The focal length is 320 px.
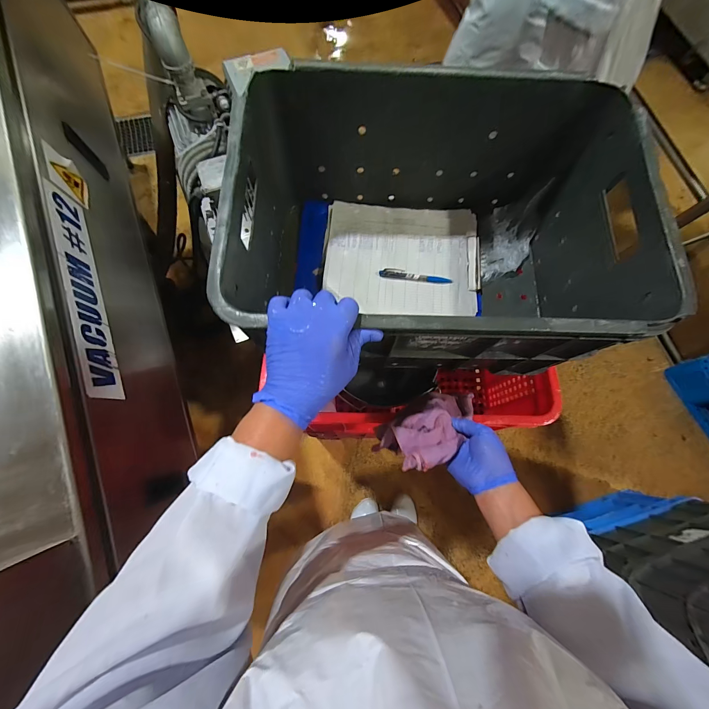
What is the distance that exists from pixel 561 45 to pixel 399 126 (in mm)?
362

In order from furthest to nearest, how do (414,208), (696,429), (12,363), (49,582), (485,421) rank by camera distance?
1. (696,429)
2. (414,208)
3. (485,421)
4. (12,363)
5. (49,582)

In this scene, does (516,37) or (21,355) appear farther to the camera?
(516,37)

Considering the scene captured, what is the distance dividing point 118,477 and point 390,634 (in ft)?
1.393

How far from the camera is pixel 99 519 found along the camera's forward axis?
381 mm

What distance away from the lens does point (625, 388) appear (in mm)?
1238

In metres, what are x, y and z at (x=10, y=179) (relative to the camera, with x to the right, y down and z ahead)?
(-0.446, -0.227, 0.417)

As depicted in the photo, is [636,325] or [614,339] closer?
[636,325]

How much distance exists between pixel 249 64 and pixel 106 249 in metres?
0.657

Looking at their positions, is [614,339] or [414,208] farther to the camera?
[414,208]

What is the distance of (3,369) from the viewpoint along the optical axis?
373 millimetres

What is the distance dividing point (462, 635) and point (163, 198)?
132.0 cm

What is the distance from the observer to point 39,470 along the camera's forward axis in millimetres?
359

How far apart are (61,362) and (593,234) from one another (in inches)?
29.38

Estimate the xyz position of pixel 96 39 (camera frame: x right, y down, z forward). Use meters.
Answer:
(-1.273, -1.558, 1.586)

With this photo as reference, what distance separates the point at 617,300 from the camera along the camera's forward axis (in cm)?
41.5

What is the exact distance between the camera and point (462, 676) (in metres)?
0.157

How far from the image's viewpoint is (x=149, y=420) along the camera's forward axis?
573 millimetres

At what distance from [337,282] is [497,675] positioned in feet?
1.678

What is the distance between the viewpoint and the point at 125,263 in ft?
2.145

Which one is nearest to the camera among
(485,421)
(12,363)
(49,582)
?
(49,582)

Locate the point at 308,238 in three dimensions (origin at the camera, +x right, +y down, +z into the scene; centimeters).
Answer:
(-8.6, -22.0, 60.2)

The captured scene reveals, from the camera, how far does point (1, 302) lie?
1.257 ft
